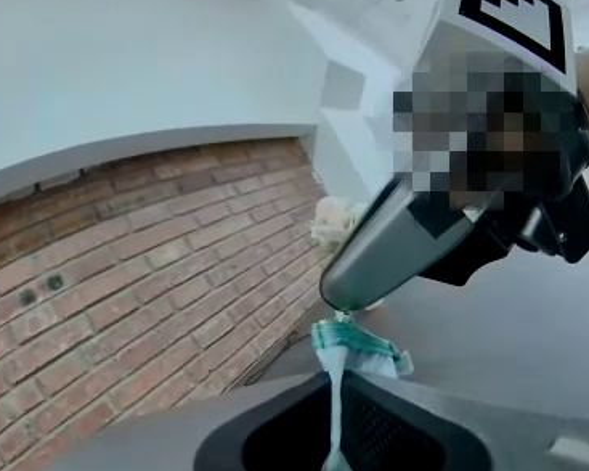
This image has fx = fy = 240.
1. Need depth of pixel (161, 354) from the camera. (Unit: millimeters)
530 mm
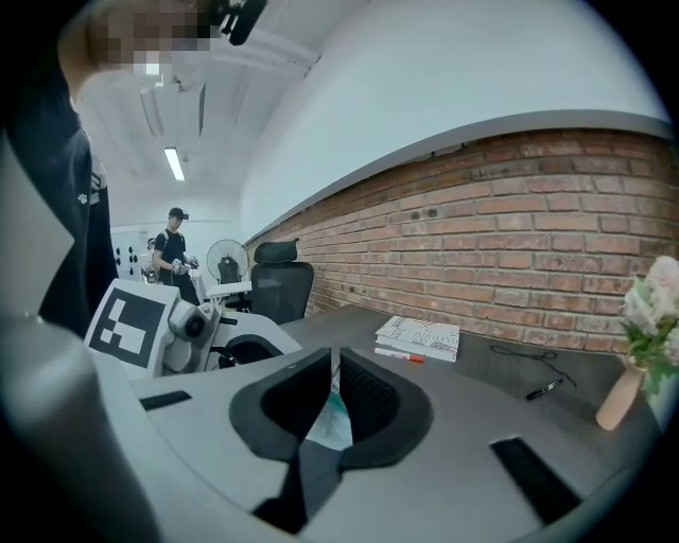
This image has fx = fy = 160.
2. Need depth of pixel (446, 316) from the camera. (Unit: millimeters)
536 mm
